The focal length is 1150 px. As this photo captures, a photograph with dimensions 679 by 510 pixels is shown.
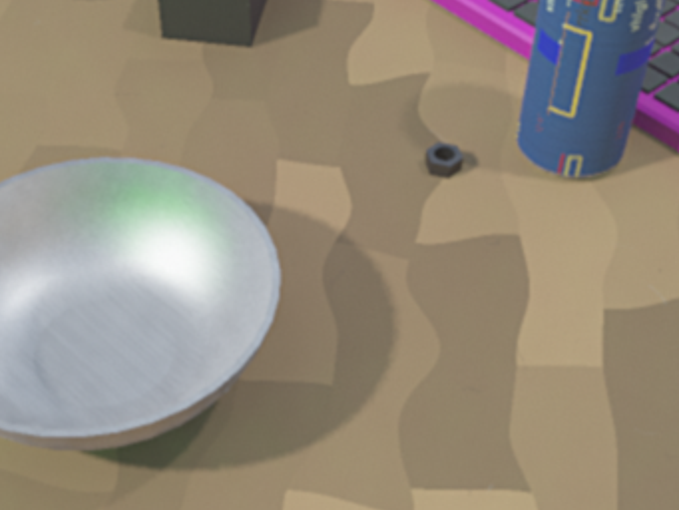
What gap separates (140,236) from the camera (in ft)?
1.652

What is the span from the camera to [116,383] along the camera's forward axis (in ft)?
1.517

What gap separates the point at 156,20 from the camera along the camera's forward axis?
2.127 ft

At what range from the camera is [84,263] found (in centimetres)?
50.1

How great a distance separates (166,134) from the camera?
0.579 metres

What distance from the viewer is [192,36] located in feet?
2.075

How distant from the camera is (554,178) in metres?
0.562
